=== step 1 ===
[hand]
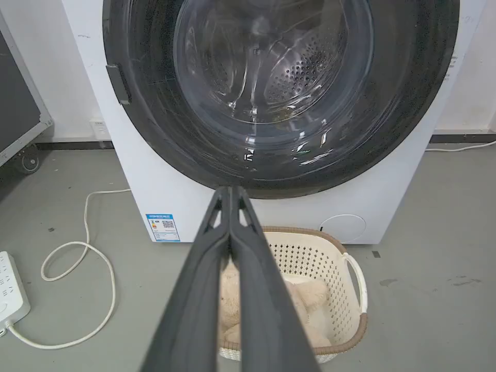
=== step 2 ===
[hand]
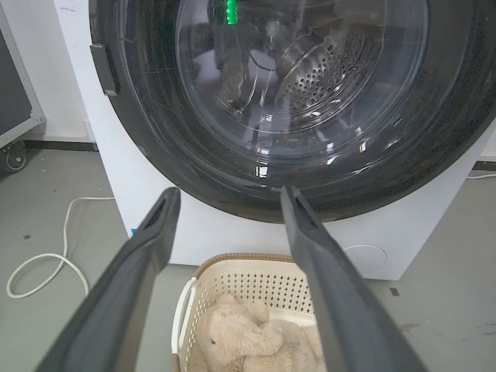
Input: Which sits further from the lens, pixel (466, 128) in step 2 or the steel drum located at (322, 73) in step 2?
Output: steel drum located at (322, 73) in step 2
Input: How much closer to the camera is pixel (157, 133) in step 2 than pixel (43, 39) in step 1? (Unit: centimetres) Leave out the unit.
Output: 50.7
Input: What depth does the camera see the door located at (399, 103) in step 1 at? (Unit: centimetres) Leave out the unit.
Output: 38.0
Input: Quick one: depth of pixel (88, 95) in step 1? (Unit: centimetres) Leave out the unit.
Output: 99.4
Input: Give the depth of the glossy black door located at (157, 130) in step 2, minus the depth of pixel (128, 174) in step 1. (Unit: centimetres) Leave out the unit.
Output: -18.6
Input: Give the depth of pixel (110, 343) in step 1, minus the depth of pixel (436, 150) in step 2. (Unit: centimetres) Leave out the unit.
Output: 20.1
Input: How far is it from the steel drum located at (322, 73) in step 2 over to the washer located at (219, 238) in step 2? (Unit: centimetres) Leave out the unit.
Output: 35.5
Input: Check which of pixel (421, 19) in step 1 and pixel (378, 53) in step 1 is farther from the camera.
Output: pixel (378, 53) in step 1
